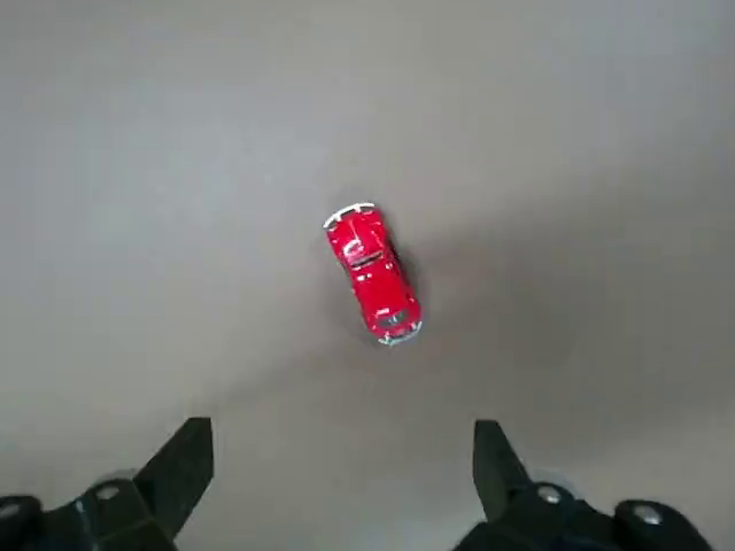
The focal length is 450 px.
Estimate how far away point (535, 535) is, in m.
0.080
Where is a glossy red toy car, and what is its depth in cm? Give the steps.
Pixel: (358, 235)
Endpoints: (346, 207), (403, 340)
Size in pixels = sqrt((403 - 346)^2 + (340 - 207)^2) = 145 px
True size: about 11.8 cm
Distance from the camera = focal length * true size / size in pixels = 450 * 11.8 / 145 = 36.6 cm
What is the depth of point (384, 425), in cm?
39.9
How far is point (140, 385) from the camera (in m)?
0.396
